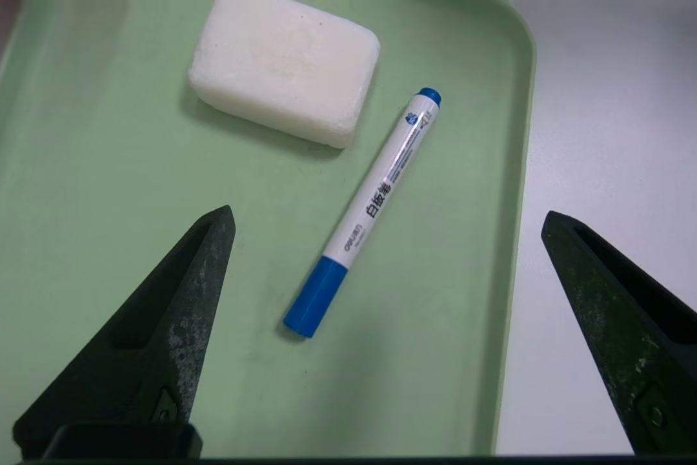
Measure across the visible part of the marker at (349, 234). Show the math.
Physical span: about 14.1 cm
Opposite edges: (295, 331), (433, 89)
Span in pixels = sqrt((433 - 295)^2 + (331 - 89)^2) = 279 px
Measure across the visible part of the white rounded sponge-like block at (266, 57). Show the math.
Physical span: about 8.3 cm
Opposite edges: (201, 36), (367, 92)
Span in pixels = sqrt((367 - 201)^2 + (92 - 36)^2) = 175 px
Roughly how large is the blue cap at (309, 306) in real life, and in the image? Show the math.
Physical span: about 3.8 cm
Opposite edges: (295, 332), (335, 261)
Span in pixels = sqrt((335 - 295)^2 + (332 - 261)^2) = 81 px
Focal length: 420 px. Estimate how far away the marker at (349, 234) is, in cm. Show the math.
Depth = focal length * physical span / span in pixels = 420 * 14.1 / 279 = 21.2 cm
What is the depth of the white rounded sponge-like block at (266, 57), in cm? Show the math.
Depth = focal length * physical span / span in pixels = 420 * 8.3 / 175 = 19.9 cm
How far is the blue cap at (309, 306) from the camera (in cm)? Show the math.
Depth = focal length * physical span / span in pixels = 420 * 3.8 / 81 = 19.7 cm
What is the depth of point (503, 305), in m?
0.22
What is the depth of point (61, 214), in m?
0.20
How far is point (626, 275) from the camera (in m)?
0.09
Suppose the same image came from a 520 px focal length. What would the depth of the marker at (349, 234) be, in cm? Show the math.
Depth = focal length * physical span / span in pixels = 520 * 14.1 / 279 = 26.3 cm
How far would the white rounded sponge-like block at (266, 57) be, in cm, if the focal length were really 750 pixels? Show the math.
Depth = focal length * physical span / span in pixels = 750 * 8.3 / 175 = 35.6 cm
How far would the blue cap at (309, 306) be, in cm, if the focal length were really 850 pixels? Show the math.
Depth = focal length * physical span / span in pixels = 850 * 3.8 / 81 = 39.9 cm
